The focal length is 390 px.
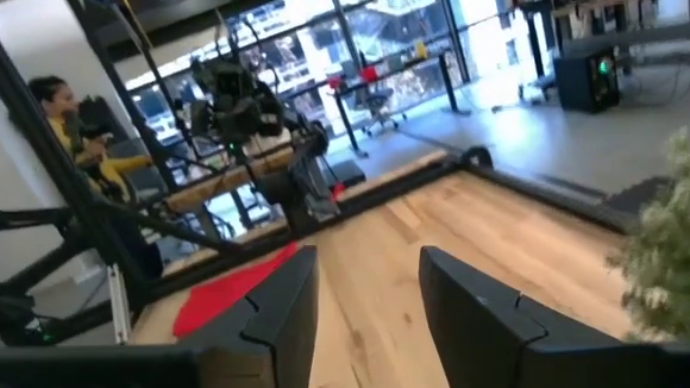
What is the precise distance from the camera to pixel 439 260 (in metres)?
0.10

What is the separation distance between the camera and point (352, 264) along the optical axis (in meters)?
0.66

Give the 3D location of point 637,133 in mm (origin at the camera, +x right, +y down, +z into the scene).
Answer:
(2200, -452, 2905)

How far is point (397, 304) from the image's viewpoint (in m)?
0.51

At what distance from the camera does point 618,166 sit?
256.6 centimetres

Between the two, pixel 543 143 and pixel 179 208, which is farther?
pixel 543 143

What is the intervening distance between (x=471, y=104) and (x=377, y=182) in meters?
4.58

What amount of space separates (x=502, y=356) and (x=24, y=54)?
4.49 m

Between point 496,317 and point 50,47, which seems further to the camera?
point 50,47

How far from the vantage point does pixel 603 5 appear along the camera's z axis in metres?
3.52

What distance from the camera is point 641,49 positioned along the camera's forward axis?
144.87 inches

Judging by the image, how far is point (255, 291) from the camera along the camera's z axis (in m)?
0.07

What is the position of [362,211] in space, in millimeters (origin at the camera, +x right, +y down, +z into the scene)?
(39, 39, 882)

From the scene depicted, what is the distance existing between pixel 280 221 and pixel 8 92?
57.3cm

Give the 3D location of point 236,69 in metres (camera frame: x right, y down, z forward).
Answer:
(-0.175, -0.200, 0.621)

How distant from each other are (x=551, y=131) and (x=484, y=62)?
1975mm

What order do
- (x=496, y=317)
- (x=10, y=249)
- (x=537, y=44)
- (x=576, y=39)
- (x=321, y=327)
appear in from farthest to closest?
(x=537, y=44)
(x=576, y=39)
(x=10, y=249)
(x=321, y=327)
(x=496, y=317)

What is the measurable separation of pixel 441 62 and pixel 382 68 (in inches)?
31.12

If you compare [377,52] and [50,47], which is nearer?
[50,47]

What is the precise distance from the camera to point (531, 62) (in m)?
4.87

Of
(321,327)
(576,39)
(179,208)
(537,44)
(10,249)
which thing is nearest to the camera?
(321,327)

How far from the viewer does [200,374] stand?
34mm

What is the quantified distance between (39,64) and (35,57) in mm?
65
